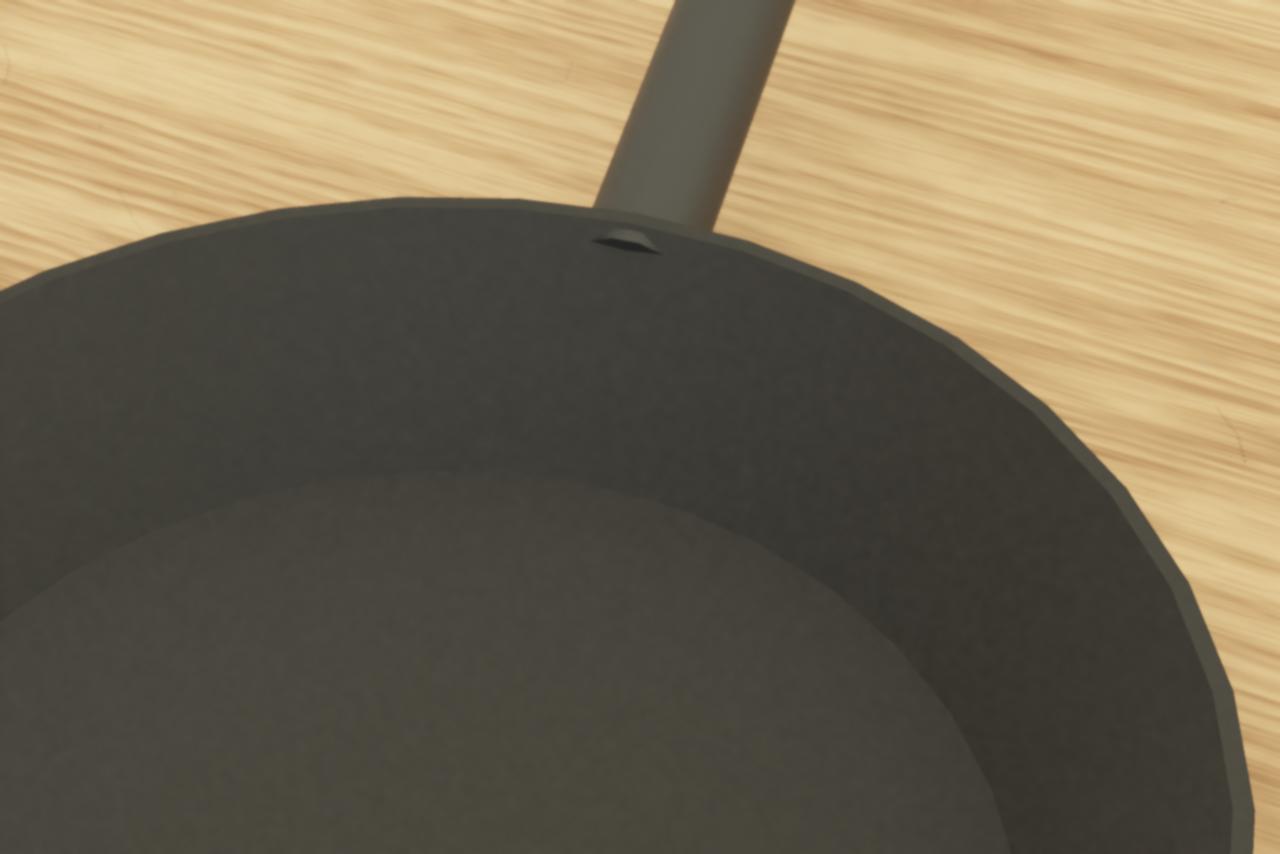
the point at (273, 727) depth from viewpoint: 40.0cm.
which farther the point at (789, 102) vs the point at (1257, 753): The point at (789, 102).
the point at (927, 408) depth (from camera): 40.6cm.
estimated depth of the point at (1027, 845): 37.7cm.
dist the point at (1027, 845) to the point at (739, 482): 8.5cm.
straight-line distance the point at (1257, 753) to the point at (789, 102): 18.9cm.
the point at (396, 119) camera range: 52.3cm.
viewer distance to the point at (739, 482): 42.8cm.
